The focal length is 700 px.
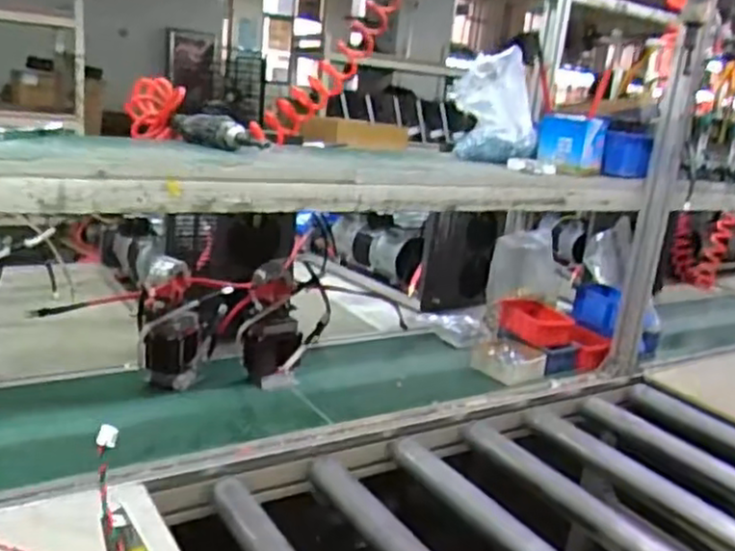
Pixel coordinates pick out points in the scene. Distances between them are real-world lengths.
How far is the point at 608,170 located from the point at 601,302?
34.6cm

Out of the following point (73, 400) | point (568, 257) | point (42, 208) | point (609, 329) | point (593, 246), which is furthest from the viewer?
point (568, 257)

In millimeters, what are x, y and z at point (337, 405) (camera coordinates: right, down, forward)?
(-51, 223, 1194)

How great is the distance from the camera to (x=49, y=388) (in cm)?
115.8

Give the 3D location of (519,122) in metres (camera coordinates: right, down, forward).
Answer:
(0.298, -0.299, 1.362)

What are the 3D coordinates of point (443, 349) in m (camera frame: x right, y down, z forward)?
(0.162, 0.157, 1.481)

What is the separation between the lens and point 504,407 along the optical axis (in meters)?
1.286

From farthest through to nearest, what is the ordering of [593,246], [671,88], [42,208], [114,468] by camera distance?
1. [593,246]
2. [671,88]
3. [114,468]
4. [42,208]

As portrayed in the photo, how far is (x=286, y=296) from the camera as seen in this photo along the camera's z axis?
3.943 feet

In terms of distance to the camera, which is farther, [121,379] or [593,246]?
[593,246]

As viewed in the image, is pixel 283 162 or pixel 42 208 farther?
pixel 283 162

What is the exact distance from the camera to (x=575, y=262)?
7.464 ft

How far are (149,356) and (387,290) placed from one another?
2.412 ft

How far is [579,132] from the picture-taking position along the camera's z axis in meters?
1.262

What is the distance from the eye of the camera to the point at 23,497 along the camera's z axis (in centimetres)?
84.3

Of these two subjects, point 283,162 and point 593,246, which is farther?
point 593,246

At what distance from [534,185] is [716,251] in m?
1.640

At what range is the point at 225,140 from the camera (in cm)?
103.6

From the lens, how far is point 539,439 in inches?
52.25

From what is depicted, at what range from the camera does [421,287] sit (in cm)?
170.2

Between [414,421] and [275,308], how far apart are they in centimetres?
30.4

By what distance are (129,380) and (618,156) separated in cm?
99.9

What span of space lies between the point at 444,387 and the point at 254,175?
2.205ft
